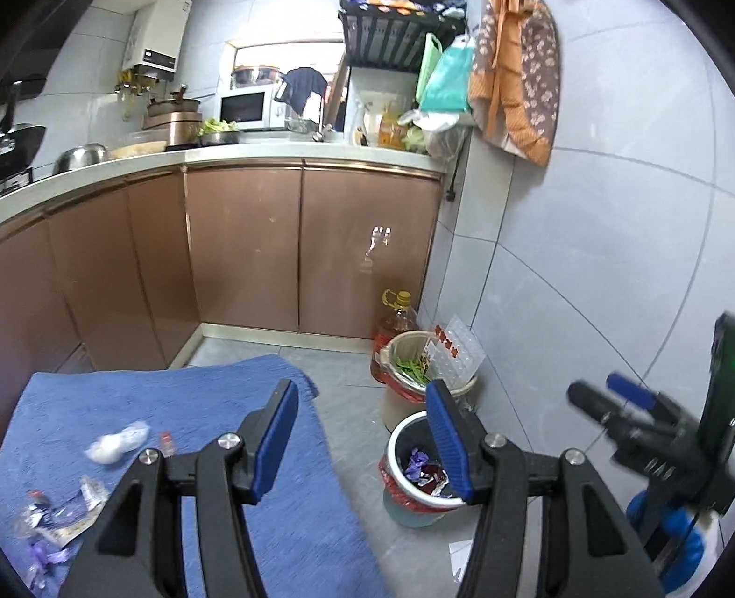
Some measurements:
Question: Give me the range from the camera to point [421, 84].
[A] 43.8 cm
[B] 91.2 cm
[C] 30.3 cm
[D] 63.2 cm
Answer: D

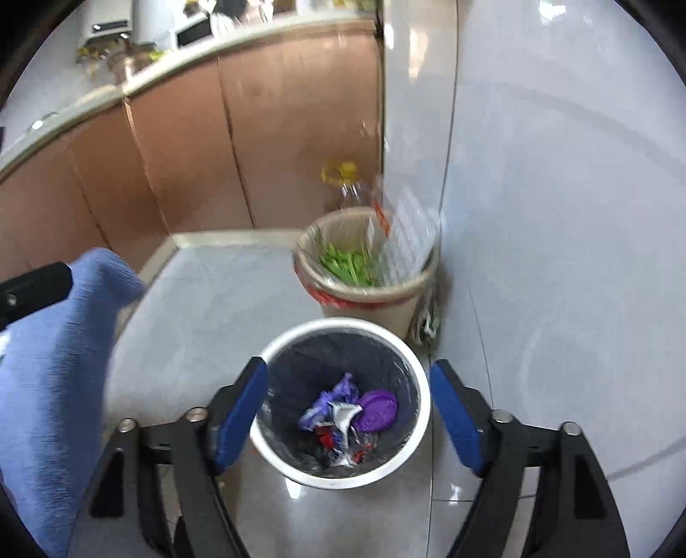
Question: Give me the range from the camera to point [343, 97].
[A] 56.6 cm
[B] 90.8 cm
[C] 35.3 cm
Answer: A

